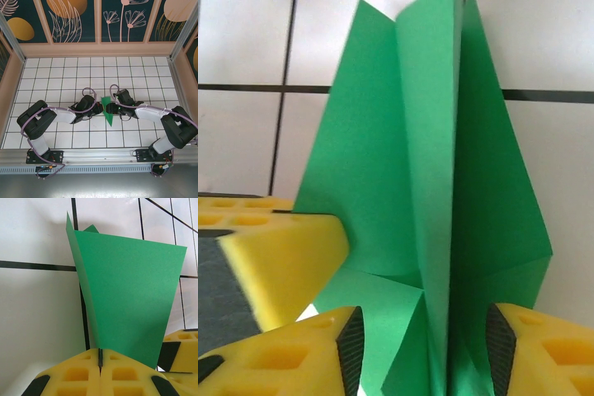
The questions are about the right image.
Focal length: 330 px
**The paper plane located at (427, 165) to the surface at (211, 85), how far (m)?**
That's roughly 0.192m.

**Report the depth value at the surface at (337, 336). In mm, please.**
Depth: 78mm.

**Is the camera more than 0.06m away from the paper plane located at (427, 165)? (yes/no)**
Yes

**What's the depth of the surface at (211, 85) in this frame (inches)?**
The camera is 8.8in from the surface at (211, 85).

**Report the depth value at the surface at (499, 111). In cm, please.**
Roughly 11.2cm.

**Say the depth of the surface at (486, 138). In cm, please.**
Estimated at 11.3cm.

